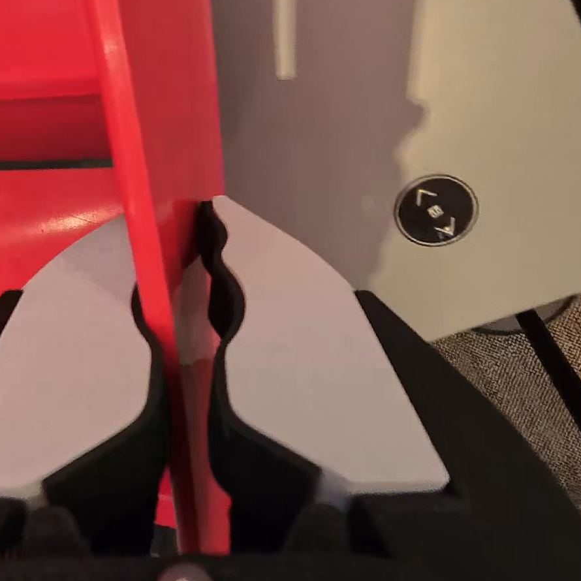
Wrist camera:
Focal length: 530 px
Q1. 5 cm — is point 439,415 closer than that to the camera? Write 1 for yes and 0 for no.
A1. 0

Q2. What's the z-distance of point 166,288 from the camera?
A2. 9.1 cm

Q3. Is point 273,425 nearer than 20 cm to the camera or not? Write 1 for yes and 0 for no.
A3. 1

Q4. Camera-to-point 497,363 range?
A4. 112.4 cm

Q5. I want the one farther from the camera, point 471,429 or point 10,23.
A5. point 10,23

